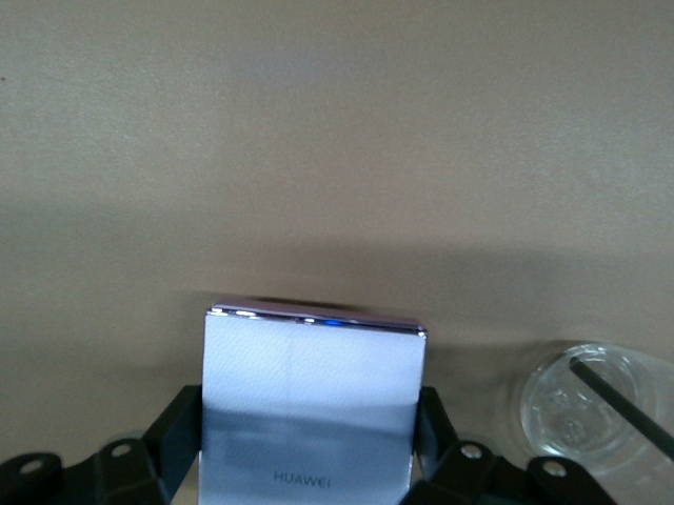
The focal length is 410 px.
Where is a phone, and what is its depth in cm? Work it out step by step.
Position in the image: (312, 388)
Endpoints: (204, 401), (415, 410)
Size in the image = sqrt((415 - 204)^2 + (410 - 401)^2) = 211 px
True size: about 7.1 cm
Distance from the camera = focal length * true size / size in the image = 410 * 7.1 / 211 = 13.8 cm
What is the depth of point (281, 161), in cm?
16.2
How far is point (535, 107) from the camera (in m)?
0.17
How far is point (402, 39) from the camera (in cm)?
15.9
